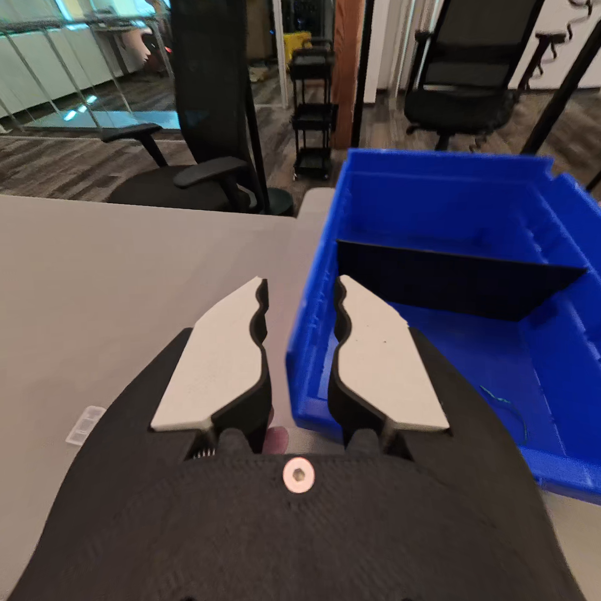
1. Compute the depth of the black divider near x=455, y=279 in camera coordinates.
~22.9 centimeters
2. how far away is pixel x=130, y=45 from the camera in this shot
~439.7 centimeters
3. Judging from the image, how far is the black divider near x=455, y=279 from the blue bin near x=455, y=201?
~13.5 centimeters
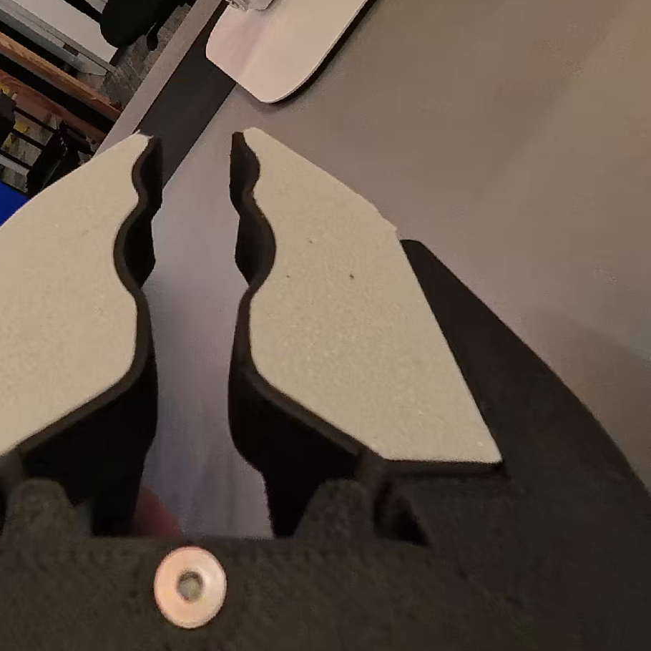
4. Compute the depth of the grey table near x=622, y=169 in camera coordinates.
~15.4 centimeters
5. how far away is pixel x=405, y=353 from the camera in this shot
~8.2 centimeters
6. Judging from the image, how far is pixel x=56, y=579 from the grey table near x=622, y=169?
~15.1 centimeters
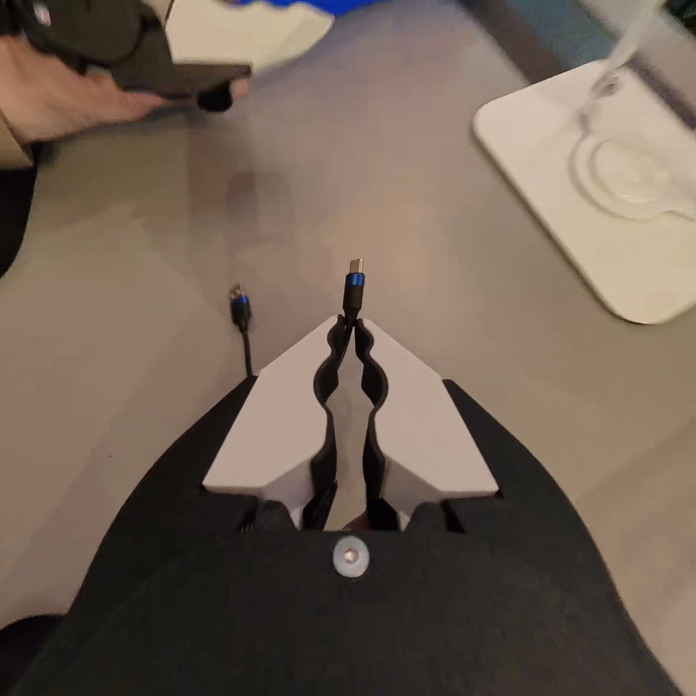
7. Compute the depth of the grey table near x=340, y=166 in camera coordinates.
~24.8 centimeters
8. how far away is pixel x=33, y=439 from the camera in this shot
~18.9 centimeters
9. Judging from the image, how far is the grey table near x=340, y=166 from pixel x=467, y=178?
~10.5 centimeters
